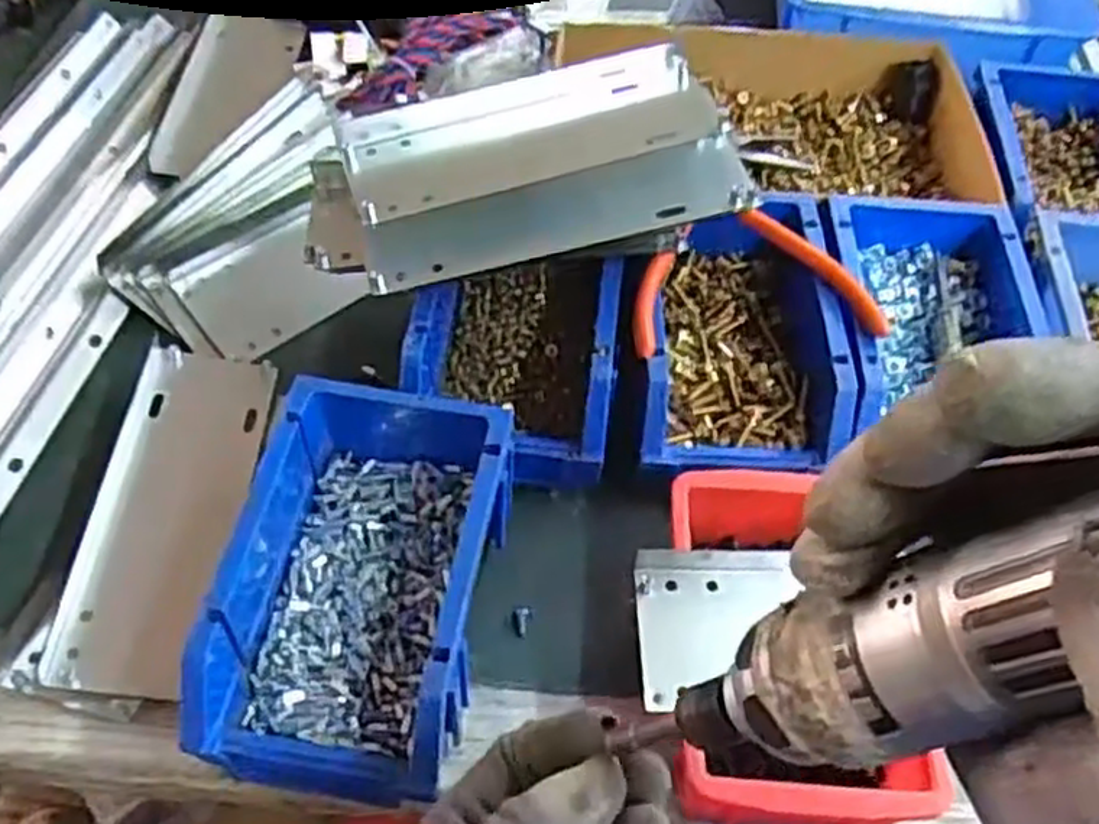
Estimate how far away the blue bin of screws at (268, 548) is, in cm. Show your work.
Edge pixels: (386, 388), (298, 789)
Physical size ≈ 17.6 cm
Size in pixels = √((386 − 298)² + (789 − 388)²) = 411 px
Focal length ≈ 960 px
Distance = focal length × physical size / size in pixels = 960 × 17.6 / 411 = 41.1 cm
